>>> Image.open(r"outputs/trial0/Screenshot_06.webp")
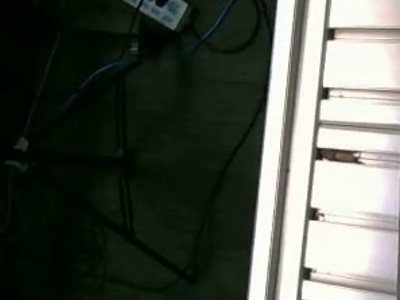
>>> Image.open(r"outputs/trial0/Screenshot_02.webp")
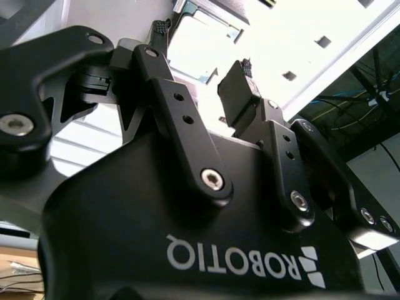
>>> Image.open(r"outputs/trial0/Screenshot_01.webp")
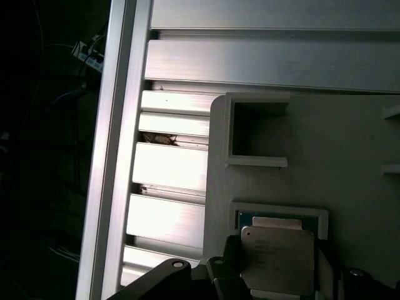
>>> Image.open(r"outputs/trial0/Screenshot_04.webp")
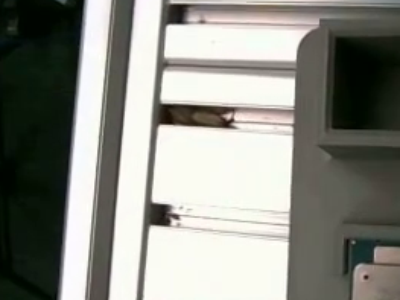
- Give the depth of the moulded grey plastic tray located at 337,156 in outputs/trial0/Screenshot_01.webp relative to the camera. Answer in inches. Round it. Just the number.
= 6
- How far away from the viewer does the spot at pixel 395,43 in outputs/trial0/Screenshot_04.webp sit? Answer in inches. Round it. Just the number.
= 7
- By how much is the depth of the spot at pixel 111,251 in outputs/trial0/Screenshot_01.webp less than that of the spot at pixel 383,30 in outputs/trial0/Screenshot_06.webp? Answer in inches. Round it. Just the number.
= 6
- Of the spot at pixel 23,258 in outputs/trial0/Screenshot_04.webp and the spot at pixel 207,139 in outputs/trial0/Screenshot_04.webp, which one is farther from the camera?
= spot at pixel 23,258 in outputs/trial0/Screenshot_04.webp
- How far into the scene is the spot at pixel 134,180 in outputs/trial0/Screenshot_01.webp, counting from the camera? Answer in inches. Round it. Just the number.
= 7
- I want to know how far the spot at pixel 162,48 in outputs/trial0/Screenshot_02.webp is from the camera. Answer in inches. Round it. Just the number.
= 5
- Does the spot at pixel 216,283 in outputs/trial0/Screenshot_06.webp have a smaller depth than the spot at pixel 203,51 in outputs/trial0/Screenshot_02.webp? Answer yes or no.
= No
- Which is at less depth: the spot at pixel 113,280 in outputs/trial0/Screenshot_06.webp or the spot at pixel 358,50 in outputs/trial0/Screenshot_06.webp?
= spot at pixel 358,50 in outputs/trial0/Screenshot_06.webp
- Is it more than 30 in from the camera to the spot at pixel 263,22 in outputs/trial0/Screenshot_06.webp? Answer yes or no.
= Yes
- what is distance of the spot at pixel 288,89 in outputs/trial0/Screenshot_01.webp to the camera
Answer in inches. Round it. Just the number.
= 6
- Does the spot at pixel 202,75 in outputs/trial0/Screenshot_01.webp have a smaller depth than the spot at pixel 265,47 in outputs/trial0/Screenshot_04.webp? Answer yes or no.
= Yes
